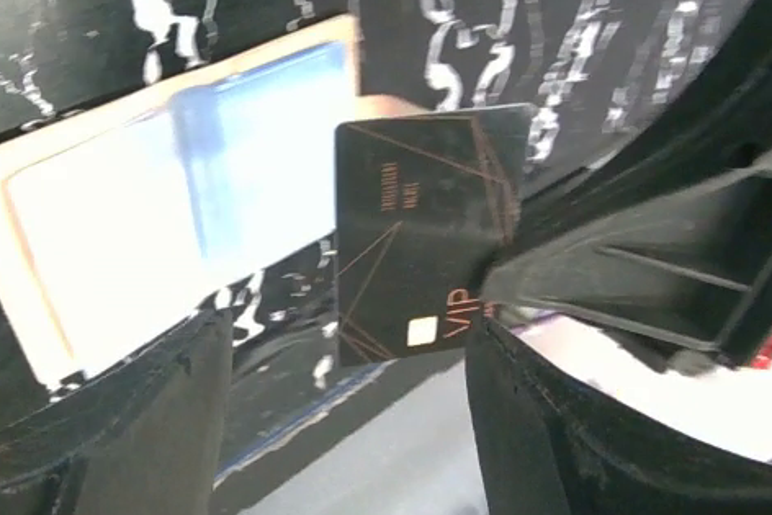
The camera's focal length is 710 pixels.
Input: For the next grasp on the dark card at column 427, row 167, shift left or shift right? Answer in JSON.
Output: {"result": "right"}
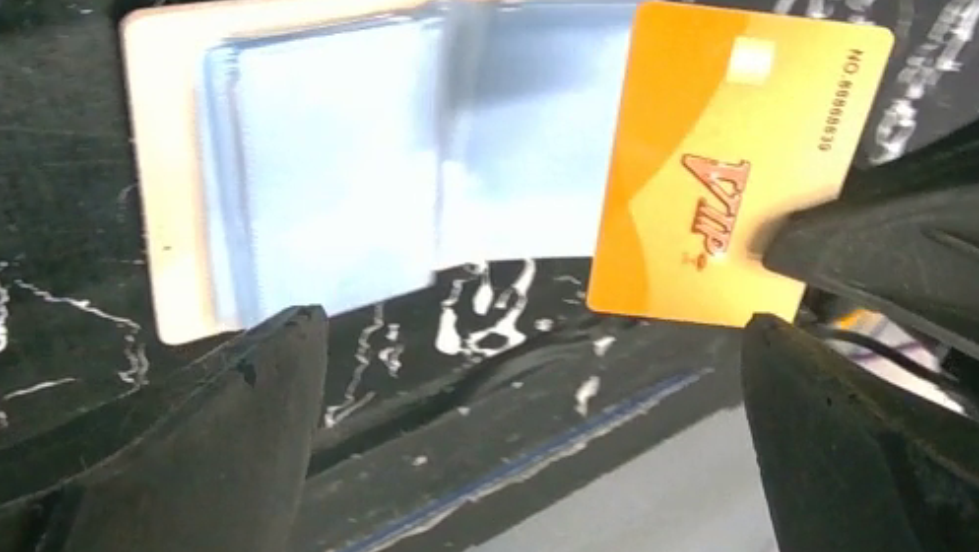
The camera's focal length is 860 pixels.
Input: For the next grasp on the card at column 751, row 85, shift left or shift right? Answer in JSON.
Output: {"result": "right"}
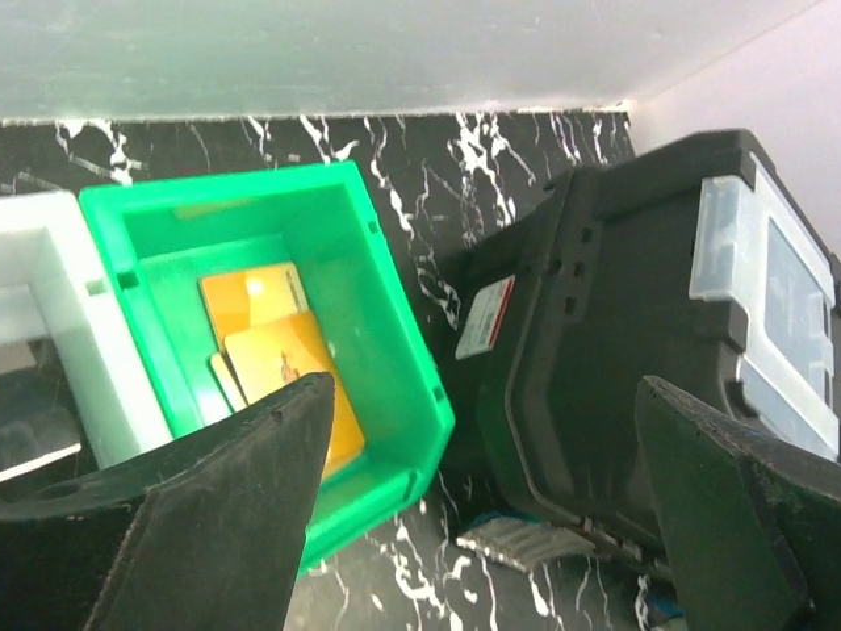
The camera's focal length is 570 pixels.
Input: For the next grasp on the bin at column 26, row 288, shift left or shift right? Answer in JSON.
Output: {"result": "left"}
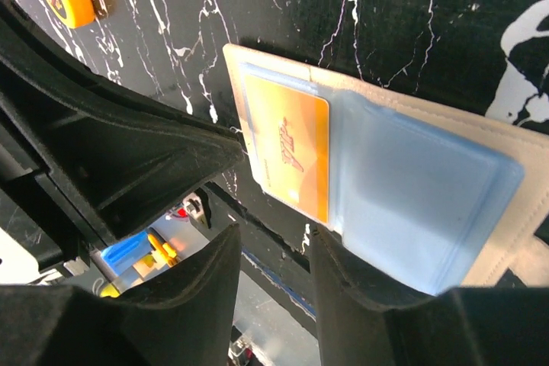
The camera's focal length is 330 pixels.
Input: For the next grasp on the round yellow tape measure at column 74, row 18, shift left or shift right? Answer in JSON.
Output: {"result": "left"}
